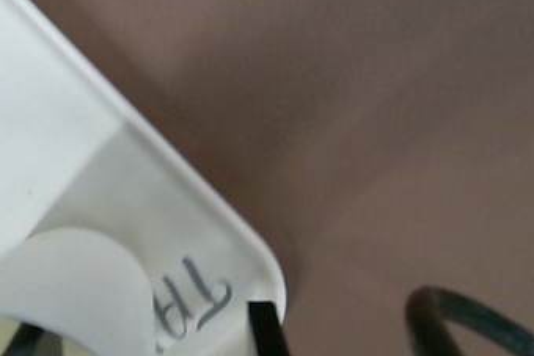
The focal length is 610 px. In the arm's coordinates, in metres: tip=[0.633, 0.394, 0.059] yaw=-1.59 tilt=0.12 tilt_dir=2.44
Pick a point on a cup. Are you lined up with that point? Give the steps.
Cup: pixel (77, 301)
Spot straight below the gripper: (151, 330)
Gap right in the picture ≈ -0.017 m
Gap up in the picture ≈ 0.013 m
Picture right, in the arm's axes = (cos(yaw), sin(yaw)) = (cos(-1.59), sin(-1.59)) = (-0.019, -1.000)
Picture up, in the arm's axes = (-sin(yaw), cos(yaw)) = (1.000, -0.019)
Move = gap right × picture right + gap up × picture up = -0.017 × (-0.019, -1.000) + 0.013 × (1.000, -0.019) = (0.013, 0.017) m
New position = tip + move = (0.633, 0.394) + (0.013, 0.017) = (0.646, 0.411) m
Distance to move = √(0.013² + 0.017²) = 0.021 m
Lined up (within 0.02 m)? 0.021 ≥ 0.02, so no
